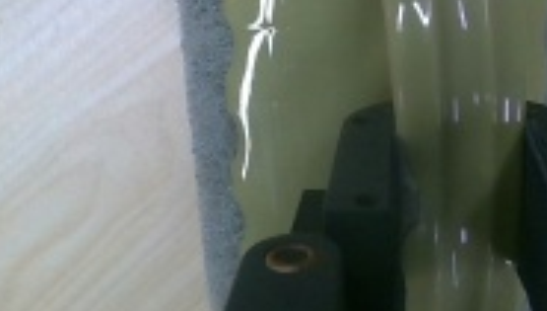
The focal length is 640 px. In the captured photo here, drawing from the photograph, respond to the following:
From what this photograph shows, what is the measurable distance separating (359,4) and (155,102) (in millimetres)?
144

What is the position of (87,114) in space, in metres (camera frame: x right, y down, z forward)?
(-0.062, -0.015, 0.234)

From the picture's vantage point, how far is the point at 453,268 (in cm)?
9.6

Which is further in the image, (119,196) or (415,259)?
(119,196)

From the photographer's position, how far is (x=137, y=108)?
0.233 m

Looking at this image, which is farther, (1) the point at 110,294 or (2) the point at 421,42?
(1) the point at 110,294

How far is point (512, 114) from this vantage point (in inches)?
3.64

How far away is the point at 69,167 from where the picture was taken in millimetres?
239

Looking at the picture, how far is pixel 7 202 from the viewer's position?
0.243m

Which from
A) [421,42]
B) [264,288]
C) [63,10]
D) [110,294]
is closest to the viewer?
[264,288]

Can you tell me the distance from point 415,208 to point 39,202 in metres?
0.179

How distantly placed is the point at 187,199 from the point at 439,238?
15.6 cm

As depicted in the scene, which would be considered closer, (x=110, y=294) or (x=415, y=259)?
(x=415, y=259)

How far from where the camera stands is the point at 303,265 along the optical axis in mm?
72

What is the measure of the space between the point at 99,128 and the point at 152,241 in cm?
4.4

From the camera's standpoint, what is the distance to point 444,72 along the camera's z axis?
0.091m

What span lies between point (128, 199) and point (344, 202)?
0.577ft

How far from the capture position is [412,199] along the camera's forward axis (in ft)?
0.306

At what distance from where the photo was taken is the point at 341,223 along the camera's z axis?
0.246 feet

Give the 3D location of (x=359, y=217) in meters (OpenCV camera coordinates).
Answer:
(0.010, 0.007, 0.074)

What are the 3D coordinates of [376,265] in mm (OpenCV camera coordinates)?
(12, 13, 75)

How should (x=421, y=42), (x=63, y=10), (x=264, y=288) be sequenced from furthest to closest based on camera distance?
(x=63, y=10) → (x=421, y=42) → (x=264, y=288)
